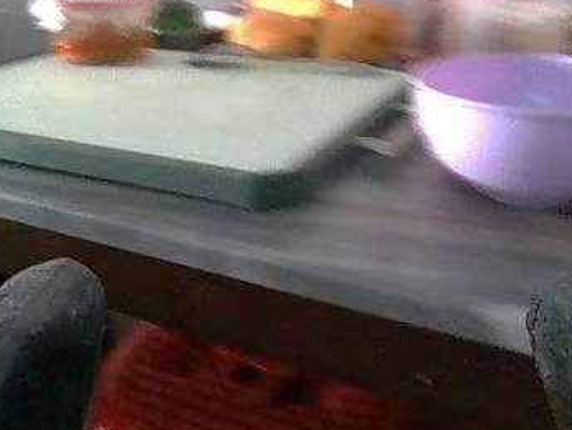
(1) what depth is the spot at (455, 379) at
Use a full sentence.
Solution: The distance between the lens and the spot at (455, 379) is 32.3 centimeters.
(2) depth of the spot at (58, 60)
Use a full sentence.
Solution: Judging by eye, the spot at (58, 60) is 67.4 centimeters from the camera.
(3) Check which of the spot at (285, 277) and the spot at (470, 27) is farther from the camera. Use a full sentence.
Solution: Ranking the spot at (285, 277) and the spot at (470, 27) by depth, the farther comes out as the spot at (470, 27).
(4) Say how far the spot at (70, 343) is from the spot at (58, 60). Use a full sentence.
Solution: The distance separating the spot at (70, 343) and the spot at (58, 60) is roughly 64.7 centimeters.
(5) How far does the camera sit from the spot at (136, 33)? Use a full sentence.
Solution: Relative to the camera, the spot at (136, 33) sits at a depth of 65.4 centimeters.
